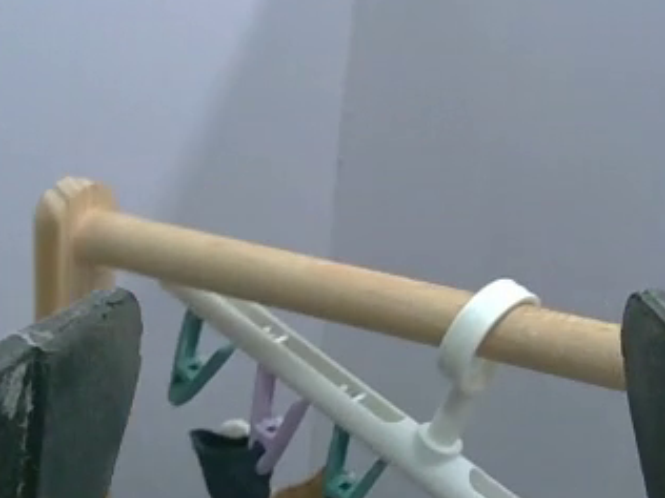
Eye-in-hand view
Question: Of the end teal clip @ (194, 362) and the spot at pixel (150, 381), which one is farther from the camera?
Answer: The spot at pixel (150, 381) is more distant.

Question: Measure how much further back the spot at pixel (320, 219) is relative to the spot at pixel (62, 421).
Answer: 88.6 cm more distance.

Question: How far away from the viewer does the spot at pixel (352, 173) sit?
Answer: Roughly 99.6 cm from the viewpoint.

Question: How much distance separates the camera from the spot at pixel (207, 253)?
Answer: 44.3 cm from the camera.

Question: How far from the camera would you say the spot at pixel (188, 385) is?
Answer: About 52.0 cm from the camera.

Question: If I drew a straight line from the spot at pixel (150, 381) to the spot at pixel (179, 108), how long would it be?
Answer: Looks like 27.0 cm.

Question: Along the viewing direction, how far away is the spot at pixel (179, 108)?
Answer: It's 85.6 cm away.

